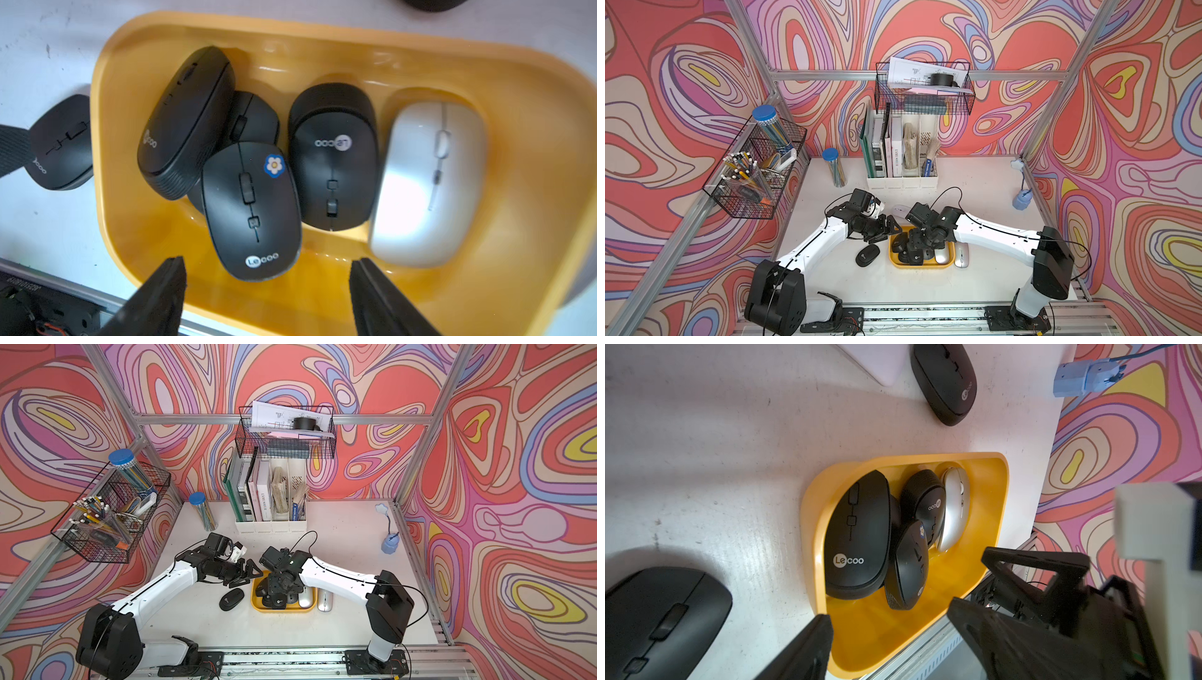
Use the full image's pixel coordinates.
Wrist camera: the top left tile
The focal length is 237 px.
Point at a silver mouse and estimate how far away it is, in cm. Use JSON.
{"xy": [428, 183], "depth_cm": 14.5}
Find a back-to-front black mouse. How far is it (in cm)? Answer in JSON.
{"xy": [333, 158], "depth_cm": 14.8}
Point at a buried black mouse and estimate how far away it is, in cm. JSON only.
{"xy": [253, 117], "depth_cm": 16.2}
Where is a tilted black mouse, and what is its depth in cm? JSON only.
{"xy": [187, 121], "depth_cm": 14.1}
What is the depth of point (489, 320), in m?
0.132
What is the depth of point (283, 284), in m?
0.169
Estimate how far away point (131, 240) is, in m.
0.171
